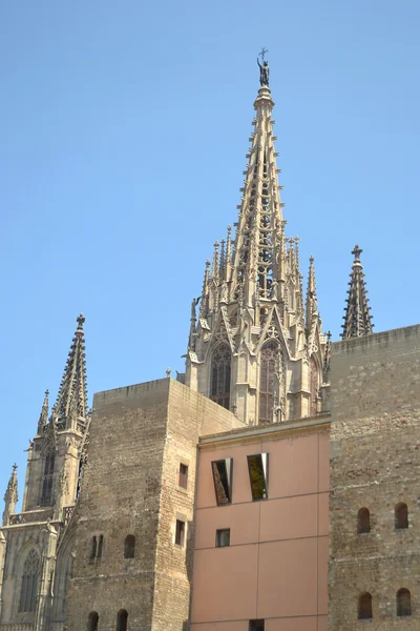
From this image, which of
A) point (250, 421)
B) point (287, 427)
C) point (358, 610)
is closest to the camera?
point (358, 610)

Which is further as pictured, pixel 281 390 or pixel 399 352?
pixel 281 390

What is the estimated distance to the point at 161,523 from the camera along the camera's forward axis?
1510 inches

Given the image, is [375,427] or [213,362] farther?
[213,362]

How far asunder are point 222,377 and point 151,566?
3206 centimetres

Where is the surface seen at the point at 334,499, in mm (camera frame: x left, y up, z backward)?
(-3955, -5824, -35031)

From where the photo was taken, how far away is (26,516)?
2785 inches

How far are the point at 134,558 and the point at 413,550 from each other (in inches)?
408

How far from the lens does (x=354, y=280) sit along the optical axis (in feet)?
255

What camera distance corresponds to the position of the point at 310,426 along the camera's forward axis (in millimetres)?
38625

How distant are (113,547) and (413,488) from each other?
11504 mm

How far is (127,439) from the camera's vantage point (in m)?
40.5

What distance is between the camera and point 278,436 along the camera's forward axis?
130ft

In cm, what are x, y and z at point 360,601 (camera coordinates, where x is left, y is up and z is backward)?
(-455, -861, -3328)

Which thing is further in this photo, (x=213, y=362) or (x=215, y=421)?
(x=213, y=362)

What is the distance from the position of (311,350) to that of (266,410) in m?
5.71

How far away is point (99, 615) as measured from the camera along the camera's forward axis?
38.6 meters

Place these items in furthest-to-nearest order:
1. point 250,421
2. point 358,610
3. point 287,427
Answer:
1. point 250,421
2. point 287,427
3. point 358,610

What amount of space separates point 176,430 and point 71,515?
29.2 metres

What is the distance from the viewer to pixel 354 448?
115 ft

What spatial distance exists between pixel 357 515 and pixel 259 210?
45708 mm

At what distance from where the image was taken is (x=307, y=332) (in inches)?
2835

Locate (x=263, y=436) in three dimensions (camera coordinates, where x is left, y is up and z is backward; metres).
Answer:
(-1.92, -4.39, -39.94)
